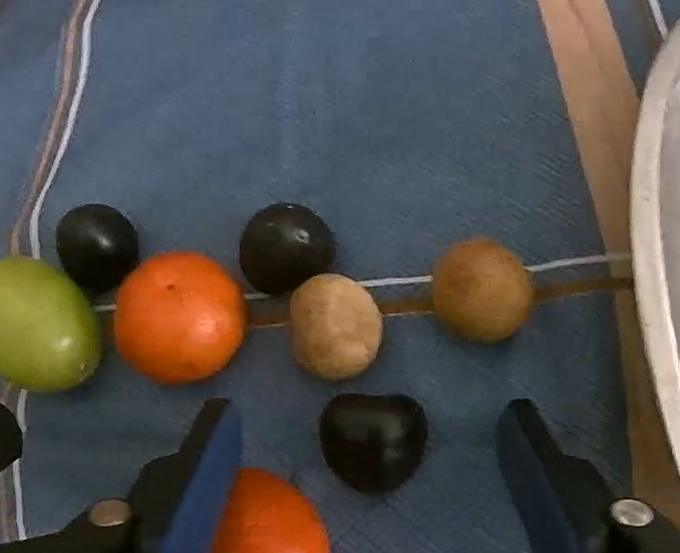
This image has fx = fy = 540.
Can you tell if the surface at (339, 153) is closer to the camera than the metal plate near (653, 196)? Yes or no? no
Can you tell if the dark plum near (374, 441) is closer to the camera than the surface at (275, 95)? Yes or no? yes
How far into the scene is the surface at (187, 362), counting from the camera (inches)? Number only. 5.1
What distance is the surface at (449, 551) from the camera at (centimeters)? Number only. 11.7
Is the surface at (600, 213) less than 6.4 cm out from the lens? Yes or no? no
